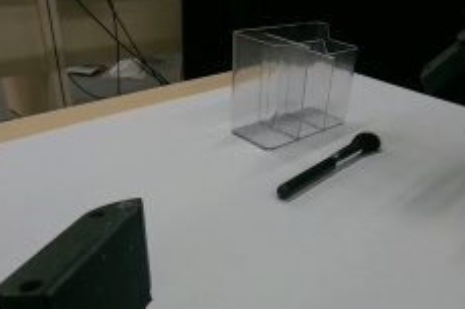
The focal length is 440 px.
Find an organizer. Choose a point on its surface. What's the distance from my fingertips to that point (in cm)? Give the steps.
Where the fingertips would meet: pixel (328, 218), depth: about 11.4 cm
Organizer: pixel (292, 65), depth: about 40.9 cm
Forward = object depth - fingertip depth = 40.9 - 11.4 = 29.5 cm
Right of the fingertips: about -0.9 cm
Down from the fingertips: about -12.3 cm
Distance = sqrt(forward^2 + right^2 + down^2) = sqrt(29.5^2 + (-0.9)^2 + (-12.3)^2) = 32.0 cm
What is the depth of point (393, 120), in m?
0.550
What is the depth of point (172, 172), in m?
0.381
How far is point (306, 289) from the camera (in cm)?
27.5
